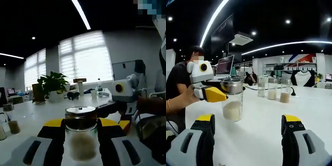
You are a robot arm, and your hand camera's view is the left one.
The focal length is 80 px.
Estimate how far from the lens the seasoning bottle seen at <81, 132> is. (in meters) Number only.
0.090
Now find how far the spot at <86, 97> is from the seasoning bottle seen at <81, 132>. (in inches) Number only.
34.2
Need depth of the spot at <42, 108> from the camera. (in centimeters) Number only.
59.2
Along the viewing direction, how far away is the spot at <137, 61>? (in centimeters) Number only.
172.3
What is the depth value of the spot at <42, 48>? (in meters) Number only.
3.023
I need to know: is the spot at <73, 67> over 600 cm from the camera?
No.
